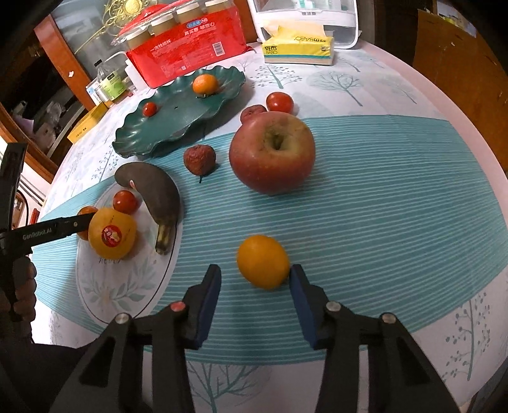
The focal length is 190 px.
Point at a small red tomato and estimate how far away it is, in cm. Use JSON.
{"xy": [277, 101], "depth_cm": 18.4}
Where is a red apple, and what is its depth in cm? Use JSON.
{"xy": [272, 149], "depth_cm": 11.9}
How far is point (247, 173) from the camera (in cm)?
12.7
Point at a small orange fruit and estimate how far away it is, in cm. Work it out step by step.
Location: (262, 258)
Opposite edges: (243, 241), (283, 281)
Size in pixels = √((283 - 243)² + (281 - 241)²) = 57 px
True size ≈ 3.5 cm
Distance from the camera = focal length × true size / size in pixels = 190 × 3.5 / 57 = 11.7 cm
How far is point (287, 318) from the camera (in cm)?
11.8
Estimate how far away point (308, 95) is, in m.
0.220
